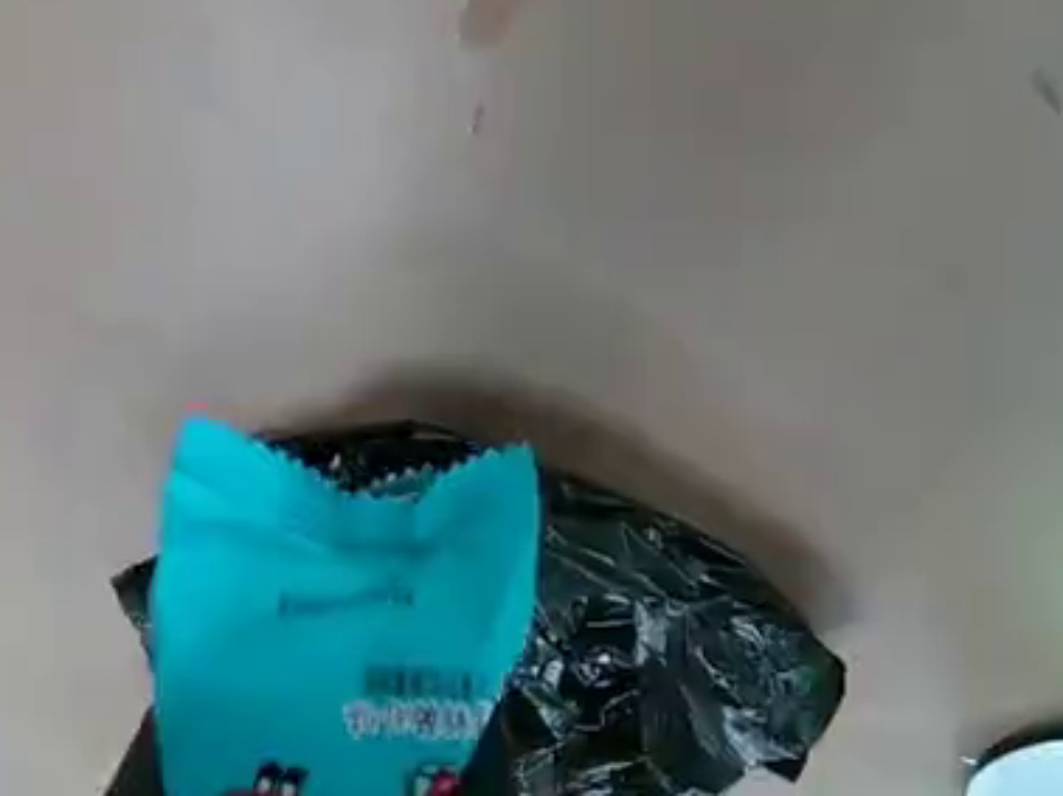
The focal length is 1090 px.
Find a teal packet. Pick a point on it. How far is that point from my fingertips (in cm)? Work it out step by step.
Where the fingertips would meet: pixel (332, 743), depth ≈ 15.6 cm
Teal packet: pixel (336, 631), depth ≈ 13.6 cm
Forward = object depth - fingertip depth = 13.6 - 15.6 = -2.0 cm
Right of the fingertips ≈ 0.2 cm
Down from the fingertips ≈ -2.1 cm
Straight-line distance = sqrt(forward^2 + right^2 + down^2) = sqrt((-2.0)^2 + 0.2^2 + (-2.1)^2) = 2.9 cm
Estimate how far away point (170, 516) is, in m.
0.140
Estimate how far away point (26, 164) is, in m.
0.505
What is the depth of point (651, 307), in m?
0.498
